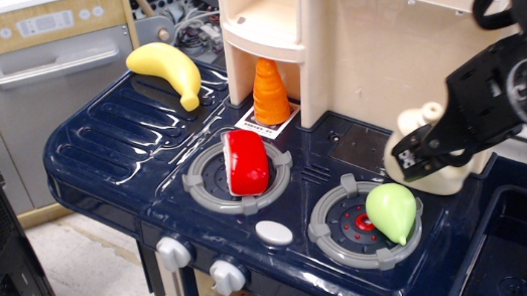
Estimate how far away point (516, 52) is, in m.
0.34
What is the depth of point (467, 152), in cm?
44.6
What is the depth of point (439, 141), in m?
0.36
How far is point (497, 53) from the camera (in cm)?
33.6
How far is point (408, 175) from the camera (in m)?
0.42
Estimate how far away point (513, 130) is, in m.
0.41
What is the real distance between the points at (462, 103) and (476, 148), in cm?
7.3
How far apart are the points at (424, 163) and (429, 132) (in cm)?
2.0
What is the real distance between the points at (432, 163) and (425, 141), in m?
0.01
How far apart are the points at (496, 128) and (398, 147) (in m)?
0.07
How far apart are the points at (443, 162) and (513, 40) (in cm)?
8.1
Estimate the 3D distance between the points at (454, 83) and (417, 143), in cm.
4.3
